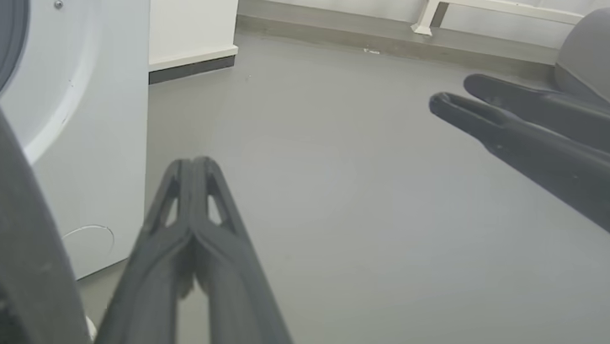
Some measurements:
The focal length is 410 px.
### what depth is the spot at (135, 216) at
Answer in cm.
61.5 centimeters.

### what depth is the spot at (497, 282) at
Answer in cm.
87.9 centimeters.

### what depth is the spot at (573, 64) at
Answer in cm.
162.1 centimeters.

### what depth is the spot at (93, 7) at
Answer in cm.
39.4 centimeters.

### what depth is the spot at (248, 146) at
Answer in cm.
105.4 centimeters.

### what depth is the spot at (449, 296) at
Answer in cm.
82.5 centimeters.

